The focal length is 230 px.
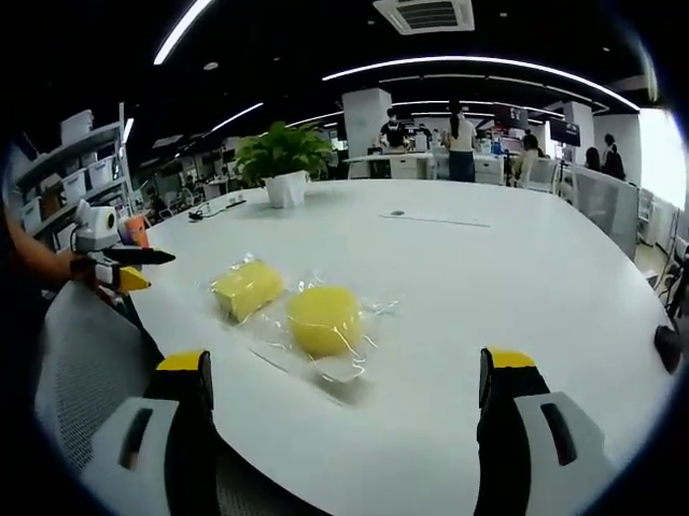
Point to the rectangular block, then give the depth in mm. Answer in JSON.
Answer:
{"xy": [245, 288], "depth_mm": 285}

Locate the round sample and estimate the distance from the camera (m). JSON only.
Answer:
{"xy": [322, 318], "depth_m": 0.219}

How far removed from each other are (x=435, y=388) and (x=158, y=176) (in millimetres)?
6659

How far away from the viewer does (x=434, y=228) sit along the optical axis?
1.589 feet

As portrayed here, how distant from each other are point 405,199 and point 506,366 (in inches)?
27.96

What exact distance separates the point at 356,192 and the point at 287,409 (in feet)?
2.731

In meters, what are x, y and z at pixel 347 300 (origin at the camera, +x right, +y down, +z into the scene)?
(0.001, 0.050, 0.237)

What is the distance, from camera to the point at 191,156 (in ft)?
15.548

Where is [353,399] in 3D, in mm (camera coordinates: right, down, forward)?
(7, 129, 170)

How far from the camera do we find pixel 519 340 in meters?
0.184

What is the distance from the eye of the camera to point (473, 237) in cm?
42.3

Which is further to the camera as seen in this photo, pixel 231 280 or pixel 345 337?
pixel 231 280

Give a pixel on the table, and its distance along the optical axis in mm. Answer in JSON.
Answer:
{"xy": [483, 269], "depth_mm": 317}

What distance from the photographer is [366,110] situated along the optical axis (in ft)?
15.979

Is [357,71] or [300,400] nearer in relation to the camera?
[300,400]

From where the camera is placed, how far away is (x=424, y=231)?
1.554 ft

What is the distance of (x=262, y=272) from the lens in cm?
31.6

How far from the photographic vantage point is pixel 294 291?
13.15 inches

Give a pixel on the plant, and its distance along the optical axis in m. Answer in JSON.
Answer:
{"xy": [285, 161], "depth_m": 0.734}

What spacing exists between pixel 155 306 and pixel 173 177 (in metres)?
6.278

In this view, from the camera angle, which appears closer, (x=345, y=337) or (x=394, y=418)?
(x=394, y=418)
